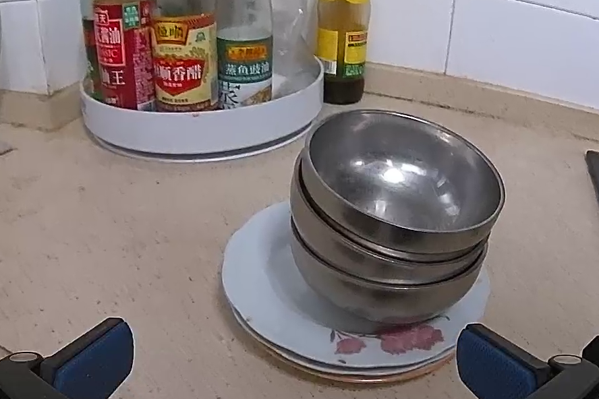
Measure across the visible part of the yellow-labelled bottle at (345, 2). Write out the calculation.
Real size ~ 6.1 cm
Edges: (319, 1), (369, 4)
Size in the image = sqrt((369 - 319)**2 + (4 - 1)**2) = 50 px
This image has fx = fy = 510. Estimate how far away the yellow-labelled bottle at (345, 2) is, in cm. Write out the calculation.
Distance from the camera = focal length * real size / size in the image = 510 * 6.1 / 50 = 62.2 cm
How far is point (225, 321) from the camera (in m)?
0.321
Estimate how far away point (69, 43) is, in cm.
57.0
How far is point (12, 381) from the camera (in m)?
0.080
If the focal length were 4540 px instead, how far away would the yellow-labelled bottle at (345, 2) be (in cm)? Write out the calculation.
Distance from the camera = focal length * real size / size in the image = 4540 * 6.1 / 50 = 553.9 cm
